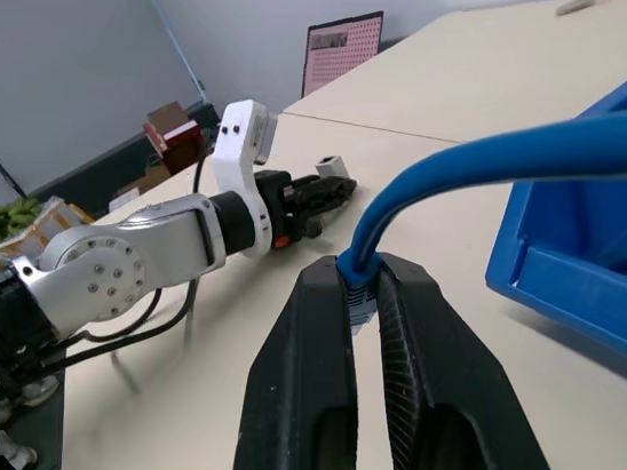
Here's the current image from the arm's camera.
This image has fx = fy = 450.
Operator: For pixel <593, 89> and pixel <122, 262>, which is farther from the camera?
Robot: Pixel <593, 89>
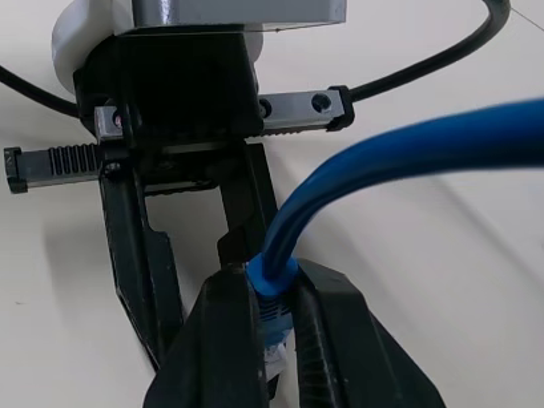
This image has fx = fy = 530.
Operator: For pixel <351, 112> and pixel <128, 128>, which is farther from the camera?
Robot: Pixel <351, 112>
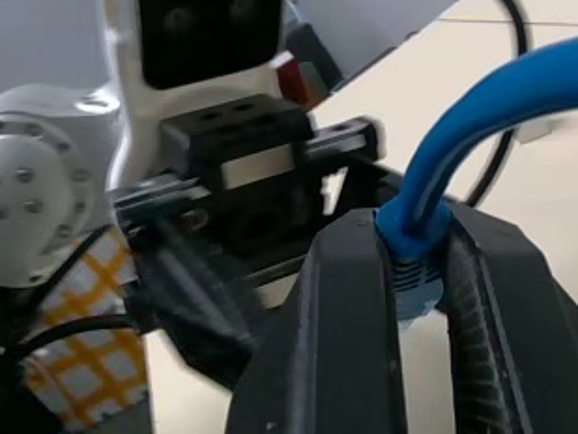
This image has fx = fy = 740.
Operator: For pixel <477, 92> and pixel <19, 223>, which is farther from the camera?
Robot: Pixel <19, 223>
